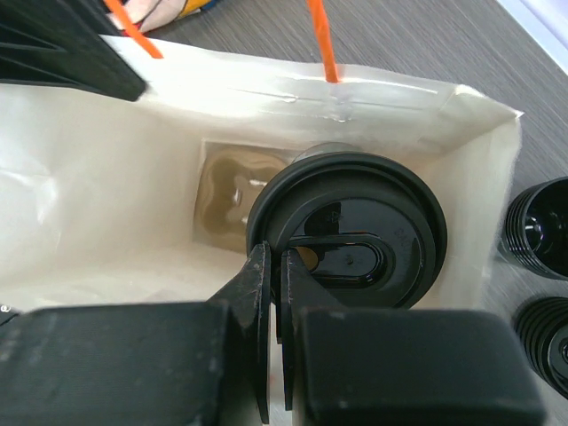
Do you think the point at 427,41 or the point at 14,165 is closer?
the point at 14,165

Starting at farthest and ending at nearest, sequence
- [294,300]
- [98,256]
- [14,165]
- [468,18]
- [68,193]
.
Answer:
[468,18], [98,256], [68,193], [14,165], [294,300]

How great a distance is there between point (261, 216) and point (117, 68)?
0.292 ft

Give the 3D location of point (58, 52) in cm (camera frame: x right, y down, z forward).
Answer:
(-9.0, -6.3, 13.7)

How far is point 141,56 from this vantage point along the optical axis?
0.147m

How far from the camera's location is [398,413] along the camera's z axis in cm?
2.8

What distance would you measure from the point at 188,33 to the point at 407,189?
17.81 inches

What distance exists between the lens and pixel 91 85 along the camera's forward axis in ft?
0.517

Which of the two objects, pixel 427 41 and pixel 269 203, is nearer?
pixel 269 203

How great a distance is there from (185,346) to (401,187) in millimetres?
122

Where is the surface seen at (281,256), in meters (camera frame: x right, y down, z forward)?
(-0.001, 0.016, 0.130)

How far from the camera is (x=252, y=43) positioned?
18.41 inches

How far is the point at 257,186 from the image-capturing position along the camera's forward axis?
1.101 ft

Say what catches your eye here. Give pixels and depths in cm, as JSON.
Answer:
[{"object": "takeout coffee", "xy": [355, 232], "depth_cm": 13.9}]

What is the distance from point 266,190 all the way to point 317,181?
0.021m

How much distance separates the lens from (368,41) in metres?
0.451

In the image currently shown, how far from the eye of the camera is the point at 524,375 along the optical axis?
3.0cm

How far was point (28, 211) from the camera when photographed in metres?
0.172
